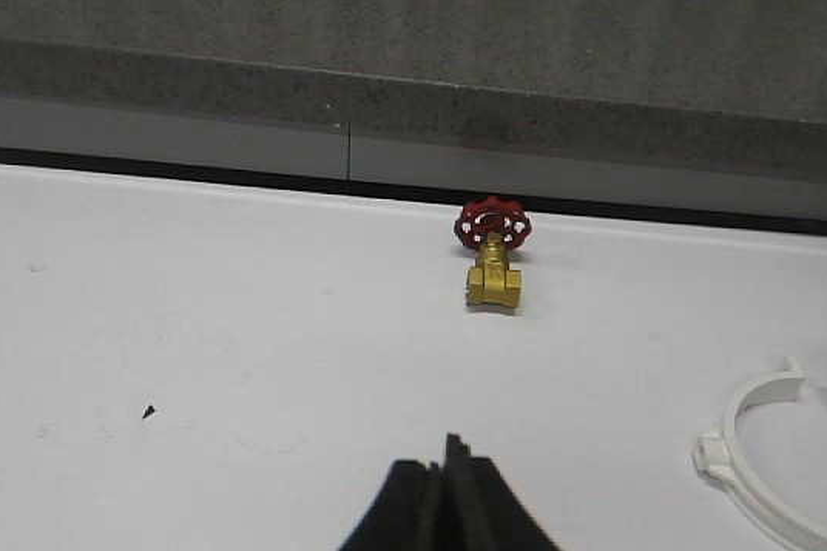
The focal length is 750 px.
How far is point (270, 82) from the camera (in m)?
0.515
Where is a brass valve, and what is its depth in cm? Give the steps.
Pixel: (491, 226)
Edge pixels: (486, 302), (495, 198)
Span in the image = sqrt((495 - 486)^2 + (302 - 198)^2) = 104 px
Real span: about 7.1 cm
Distance = focal length * real span / span in the image = 750 * 7.1 / 104 = 51.2 cm
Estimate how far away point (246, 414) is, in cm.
41.0
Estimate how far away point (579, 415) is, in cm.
43.1
